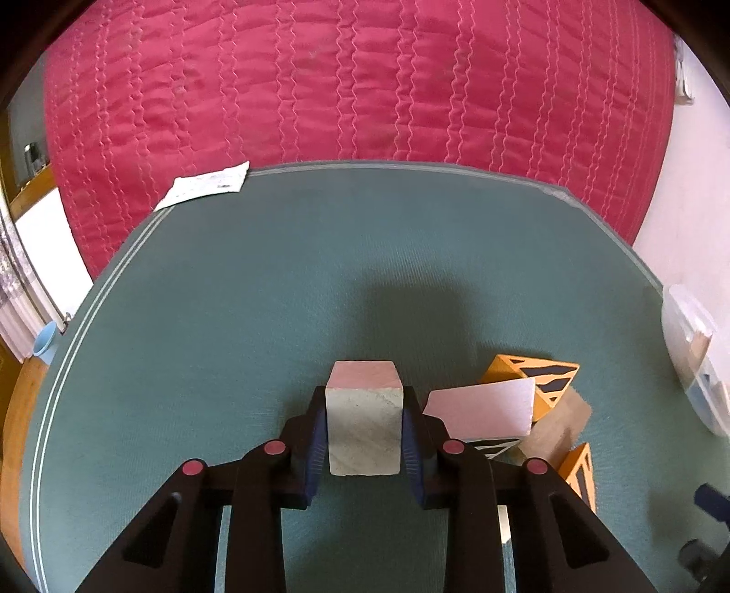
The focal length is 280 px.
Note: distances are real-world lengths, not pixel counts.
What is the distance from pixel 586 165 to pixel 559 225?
0.373 m

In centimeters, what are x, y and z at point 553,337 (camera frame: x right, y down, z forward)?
(14.1, 1.3, 18.0)

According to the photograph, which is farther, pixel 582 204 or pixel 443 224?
pixel 582 204

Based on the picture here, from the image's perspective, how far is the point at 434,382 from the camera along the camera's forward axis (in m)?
0.156

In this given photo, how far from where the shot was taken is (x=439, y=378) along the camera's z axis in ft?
0.516

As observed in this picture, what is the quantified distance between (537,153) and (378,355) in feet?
1.919

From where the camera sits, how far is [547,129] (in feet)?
1.304

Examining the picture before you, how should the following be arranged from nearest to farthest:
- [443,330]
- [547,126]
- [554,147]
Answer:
1. [443,330]
2. [547,126]
3. [554,147]

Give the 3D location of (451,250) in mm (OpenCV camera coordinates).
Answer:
(78, -65, 245)

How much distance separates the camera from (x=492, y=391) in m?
0.121

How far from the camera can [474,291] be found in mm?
208

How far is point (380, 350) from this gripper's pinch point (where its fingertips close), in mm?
44

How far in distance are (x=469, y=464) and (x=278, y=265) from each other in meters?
0.203

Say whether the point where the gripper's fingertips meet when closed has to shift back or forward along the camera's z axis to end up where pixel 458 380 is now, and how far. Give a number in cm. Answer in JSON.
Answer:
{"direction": "forward", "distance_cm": 2.6}

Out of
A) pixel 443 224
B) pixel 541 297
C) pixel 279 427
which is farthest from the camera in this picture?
pixel 443 224

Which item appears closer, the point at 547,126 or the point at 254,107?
the point at 254,107

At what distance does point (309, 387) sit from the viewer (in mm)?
151

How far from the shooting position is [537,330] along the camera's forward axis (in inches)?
7.23

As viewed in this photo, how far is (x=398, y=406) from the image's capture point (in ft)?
0.344

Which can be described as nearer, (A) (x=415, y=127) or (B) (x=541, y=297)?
(B) (x=541, y=297)

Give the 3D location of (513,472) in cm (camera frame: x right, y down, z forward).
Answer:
(4.5, 4.7, 6.9)

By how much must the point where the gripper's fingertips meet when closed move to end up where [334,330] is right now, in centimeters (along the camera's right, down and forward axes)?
(-2.0, -2.9, 4.9)

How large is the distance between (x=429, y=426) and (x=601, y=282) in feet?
0.955

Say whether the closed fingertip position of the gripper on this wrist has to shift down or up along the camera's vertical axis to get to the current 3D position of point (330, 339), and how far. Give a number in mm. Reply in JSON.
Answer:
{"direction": "up", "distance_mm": 23}

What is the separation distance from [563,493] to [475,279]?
0.620 ft

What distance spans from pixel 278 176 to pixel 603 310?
0.447 meters

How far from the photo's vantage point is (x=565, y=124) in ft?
1.249
